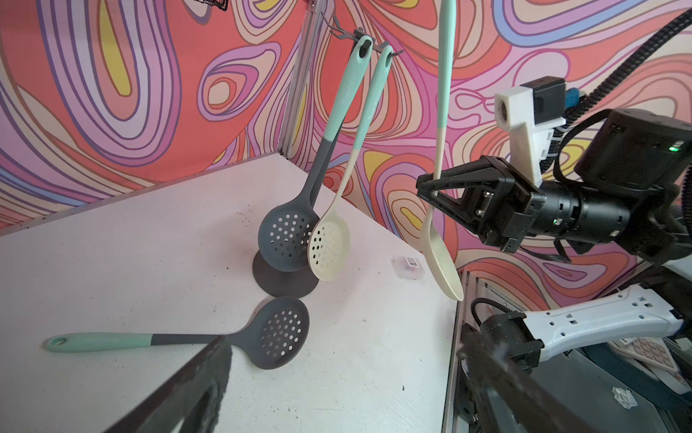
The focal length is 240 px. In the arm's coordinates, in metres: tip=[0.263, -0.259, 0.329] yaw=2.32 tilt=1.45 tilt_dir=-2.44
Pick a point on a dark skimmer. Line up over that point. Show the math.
Dark skimmer: pixel (285, 236)
Going straight down, the gripper lands: below the image
Gap right in the image ≈ -0.037 m
Gap up in the image ≈ 0.260 m
Image right, in the arm's axes = (cos(yaw), sin(yaw)) = (cos(2.32), sin(2.32)) = (-0.681, 0.732)
Image up, in the arm's axes = (-sin(yaw), cos(yaw)) = (-0.732, -0.681)
Move = gap right * image right + gap up * image up = -0.037 * (-0.681, 0.732) + 0.260 * (-0.732, -0.681) = (-0.165, -0.204) m
Goal = tip + move = (0.263, -0.259) + (-0.165, -0.204) = (0.098, -0.463) m
Length of the move = sqrt((-0.165)^2 + (-0.204)^2) = 0.262 m
Lined up to begin with (within 0.02 m)? 0.262 >= 0.02, so no
